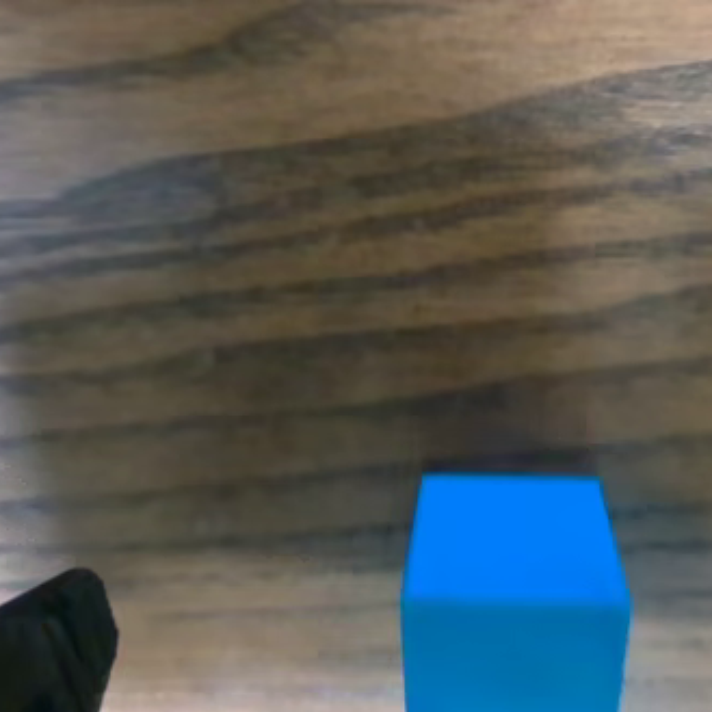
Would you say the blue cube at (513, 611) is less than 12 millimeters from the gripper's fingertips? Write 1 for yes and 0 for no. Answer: 0
